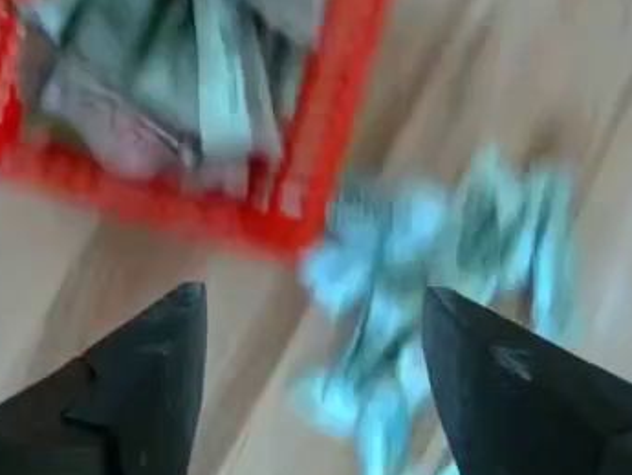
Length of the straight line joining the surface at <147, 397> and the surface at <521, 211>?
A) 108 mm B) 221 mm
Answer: B)
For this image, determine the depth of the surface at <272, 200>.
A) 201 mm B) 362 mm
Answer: A)
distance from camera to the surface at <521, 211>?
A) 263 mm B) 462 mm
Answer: A)
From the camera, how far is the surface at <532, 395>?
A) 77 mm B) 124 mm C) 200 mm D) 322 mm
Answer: A)
